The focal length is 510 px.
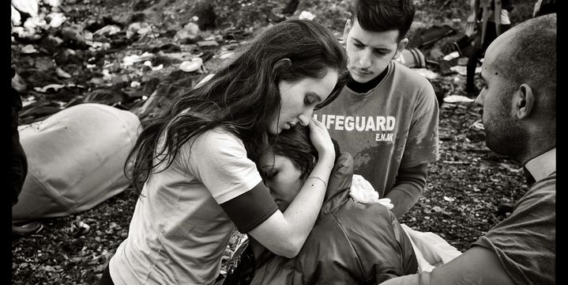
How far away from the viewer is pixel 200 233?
171cm

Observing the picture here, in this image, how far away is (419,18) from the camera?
29.9ft

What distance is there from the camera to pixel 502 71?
1491mm

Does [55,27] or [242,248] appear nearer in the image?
[242,248]

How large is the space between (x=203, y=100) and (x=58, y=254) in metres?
2.65

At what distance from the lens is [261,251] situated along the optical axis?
1693mm

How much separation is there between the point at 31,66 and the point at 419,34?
252 inches

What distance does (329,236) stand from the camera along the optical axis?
159 centimetres

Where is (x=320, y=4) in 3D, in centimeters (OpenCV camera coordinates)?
(70, -267, 985)

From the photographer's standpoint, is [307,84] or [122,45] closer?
[307,84]

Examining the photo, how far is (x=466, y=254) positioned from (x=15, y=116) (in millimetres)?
3304

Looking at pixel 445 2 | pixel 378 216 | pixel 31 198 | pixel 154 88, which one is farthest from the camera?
pixel 445 2

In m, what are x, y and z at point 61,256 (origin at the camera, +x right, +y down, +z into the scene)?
(-1.65, 0.84, 3.78)

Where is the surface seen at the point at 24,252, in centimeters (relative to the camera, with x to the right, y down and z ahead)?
(-194, 82, 380)

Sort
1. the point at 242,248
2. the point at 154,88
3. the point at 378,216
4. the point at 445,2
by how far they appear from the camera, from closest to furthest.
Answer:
the point at 378,216
the point at 242,248
the point at 154,88
the point at 445,2

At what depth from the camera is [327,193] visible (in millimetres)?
1769

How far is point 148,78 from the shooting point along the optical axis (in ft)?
25.8

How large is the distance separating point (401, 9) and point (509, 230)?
1372mm

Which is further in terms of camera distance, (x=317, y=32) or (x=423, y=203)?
(x=423, y=203)

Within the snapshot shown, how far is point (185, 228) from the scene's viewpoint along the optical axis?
5.54 ft

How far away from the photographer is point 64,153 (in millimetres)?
4340

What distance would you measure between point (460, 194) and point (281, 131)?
325 cm

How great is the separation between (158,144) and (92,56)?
314 inches
